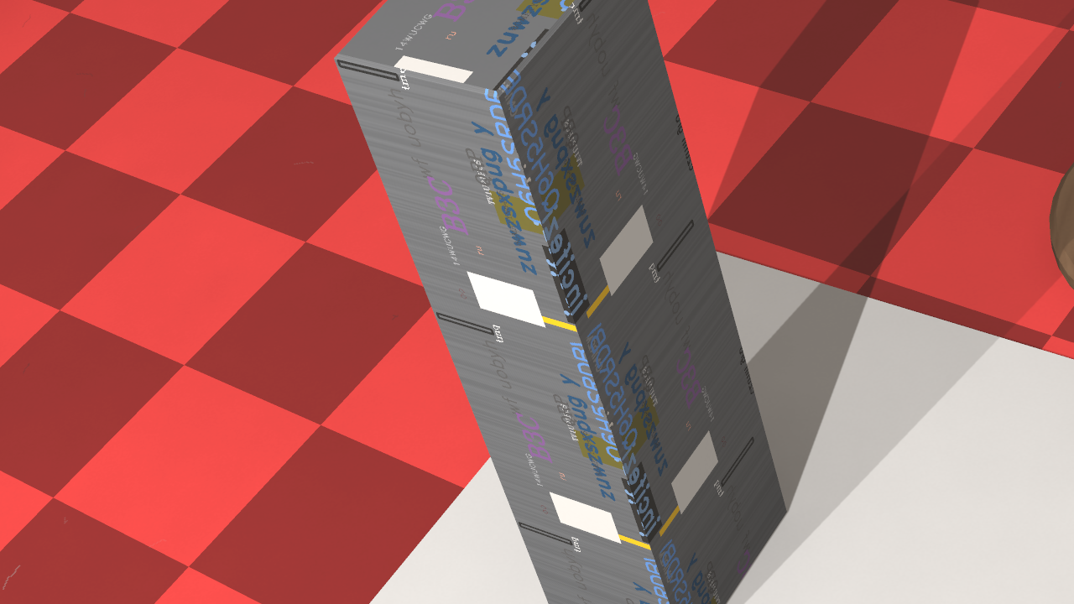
Q1. Say the depth of point (x=960, y=110). Round it. Spell it out.
A1. Sixty-seven centimetres

Q2. what is distance of point (x=226, y=2) to the camera
Round it. Spell it out.
A2. Eighty centimetres

Q3. Check which of point (x=576, y=159) and point (x=959, y=403) is farther from the camera.
A3. Point (x=959, y=403)

Q4. Tell me how far into the scene point (x=643, y=90) sits, measured from the camera. Round it. Spell it out.
A4. Forty-eight centimetres

Q5. What's the distance from my viewpoint to point (x=671, y=58)? Round it. Spell it out.
A5. Seventy-two centimetres

